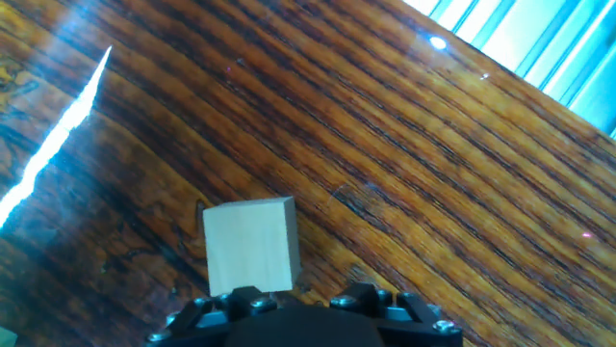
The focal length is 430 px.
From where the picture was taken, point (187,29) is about 14.3 inches away.
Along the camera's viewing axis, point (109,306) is 14.5 inches out.
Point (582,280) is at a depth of 12.9 inches.
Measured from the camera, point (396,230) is 13.5 inches away.
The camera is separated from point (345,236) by 13.7 inches.
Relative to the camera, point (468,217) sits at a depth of 13.3 inches.
